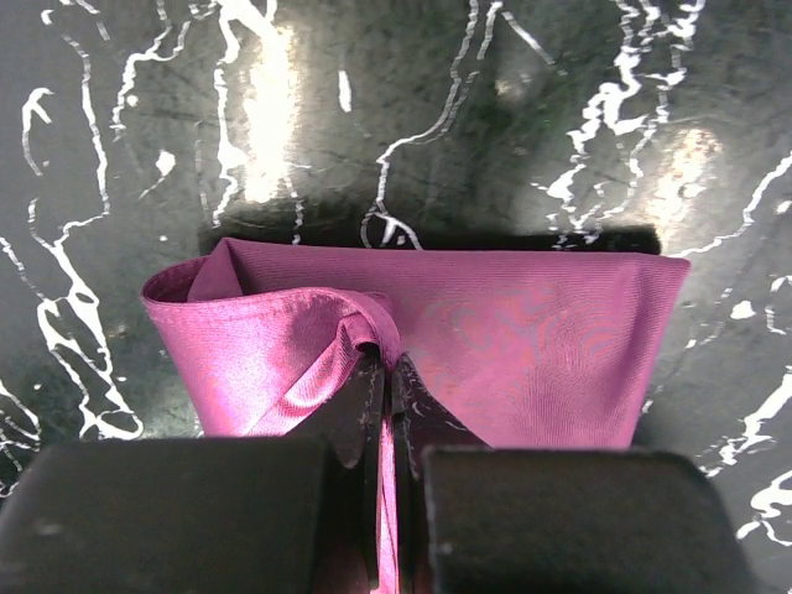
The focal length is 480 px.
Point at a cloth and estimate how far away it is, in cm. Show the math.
Pixel: (535, 345)
Edge pixels: (161, 336), (655, 353)
Size in pixels = √((655 - 161)² + (353 - 336)²) = 494 px
Real size ≈ 16.0 cm
Distance from the camera = focal length × real size / size in pixels = 480 × 16.0 / 494 = 15.5 cm
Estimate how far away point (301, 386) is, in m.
0.152
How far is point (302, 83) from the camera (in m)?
0.131
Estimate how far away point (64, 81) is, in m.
0.135
